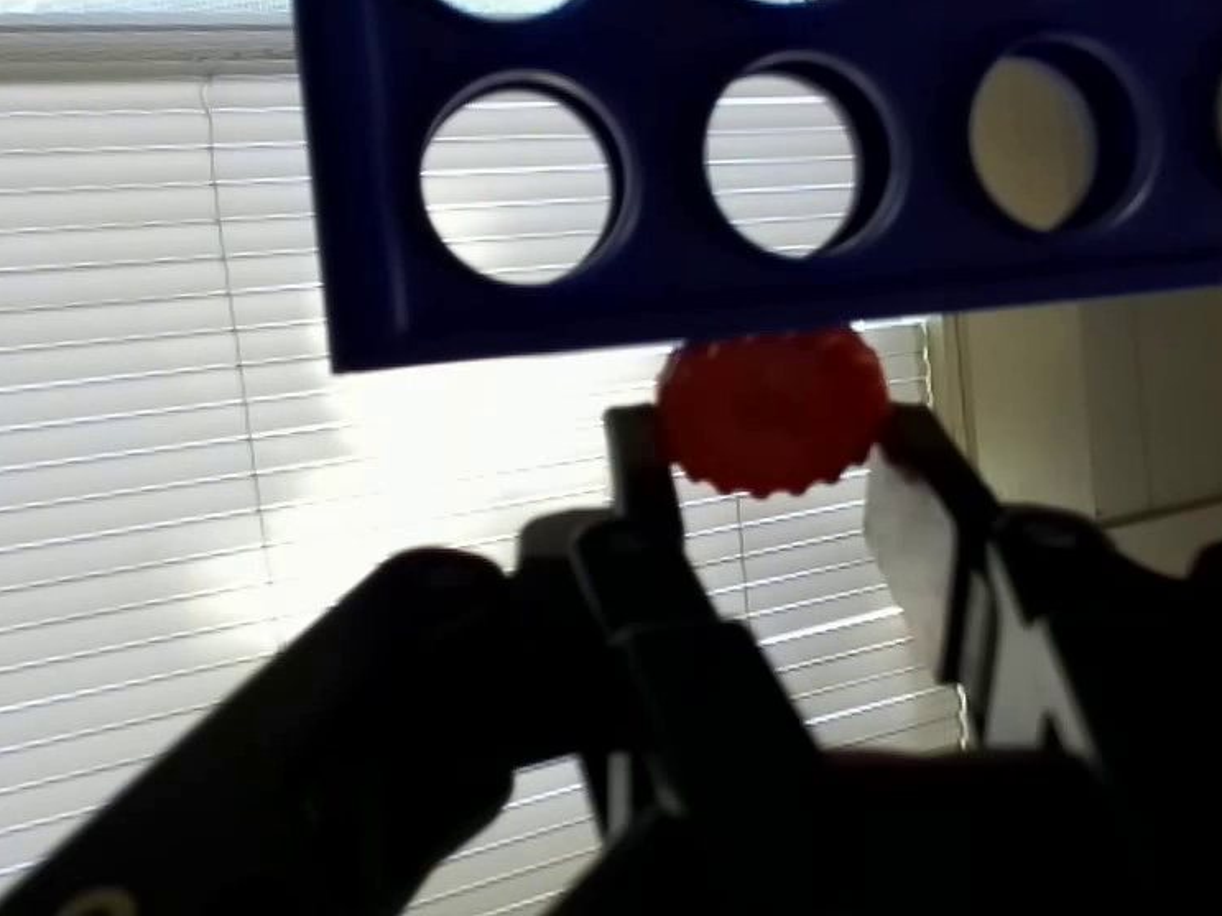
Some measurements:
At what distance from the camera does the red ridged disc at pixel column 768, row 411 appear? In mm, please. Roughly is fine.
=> 156 mm.
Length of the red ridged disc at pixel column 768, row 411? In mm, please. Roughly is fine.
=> 31 mm.
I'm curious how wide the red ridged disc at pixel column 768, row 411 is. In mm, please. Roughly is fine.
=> 21 mm.
